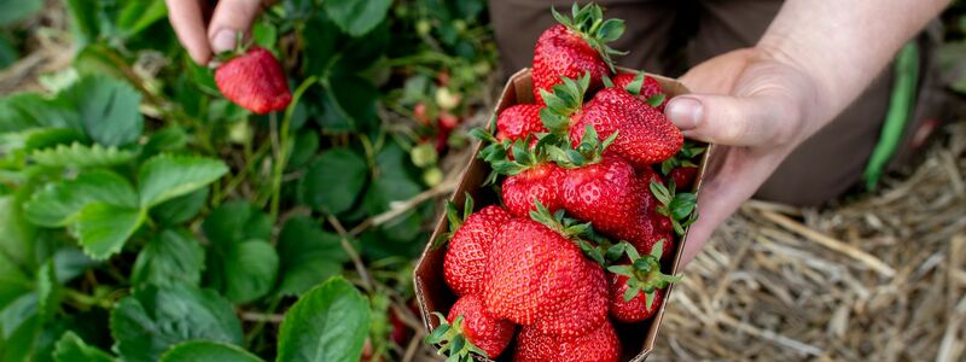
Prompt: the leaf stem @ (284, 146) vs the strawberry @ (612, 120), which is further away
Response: My answer is the leaf stem.

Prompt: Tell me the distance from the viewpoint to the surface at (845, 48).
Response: It's roughly 536 mm from the lens.

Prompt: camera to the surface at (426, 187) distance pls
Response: About 657 mm from the camera.

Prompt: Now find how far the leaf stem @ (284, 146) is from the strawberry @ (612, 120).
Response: ~273 mm

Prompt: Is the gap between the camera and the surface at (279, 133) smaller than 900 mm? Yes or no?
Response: Yes

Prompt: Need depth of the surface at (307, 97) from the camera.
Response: Estimated at 644 mm.

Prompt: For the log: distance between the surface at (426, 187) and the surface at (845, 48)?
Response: About 245 mm.

